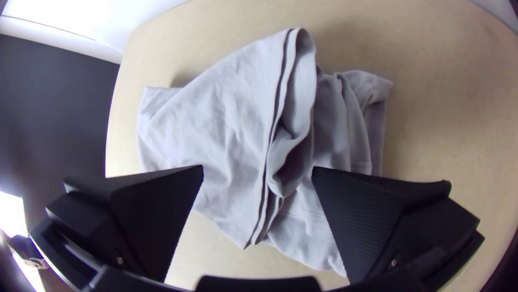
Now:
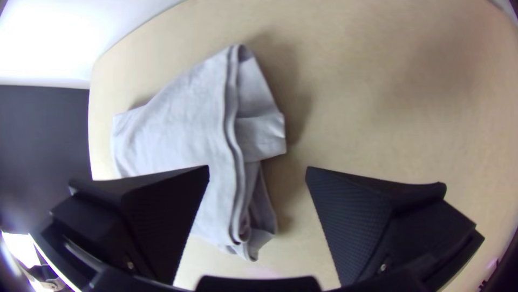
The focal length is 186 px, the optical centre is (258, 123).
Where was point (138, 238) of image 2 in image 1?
on the gripper
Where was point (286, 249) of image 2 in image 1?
hidden
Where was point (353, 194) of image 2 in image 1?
on the gripper
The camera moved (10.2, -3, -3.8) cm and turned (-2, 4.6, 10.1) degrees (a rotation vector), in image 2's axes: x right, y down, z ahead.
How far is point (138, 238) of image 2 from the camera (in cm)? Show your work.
Same point in image 1: it moves with the camera, so can't triangulate
Estimated depth ≈ 4.8 cm
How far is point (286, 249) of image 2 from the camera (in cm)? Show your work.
Same point in image 1: hidden, so can't triangulate
Estimated depth ≈ 17.1 cm
